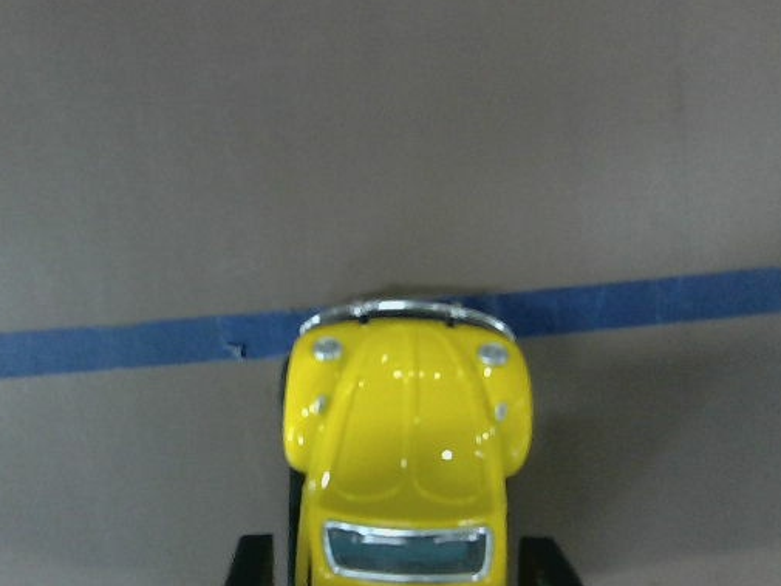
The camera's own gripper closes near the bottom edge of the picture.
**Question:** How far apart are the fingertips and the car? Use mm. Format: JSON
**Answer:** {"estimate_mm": 40}

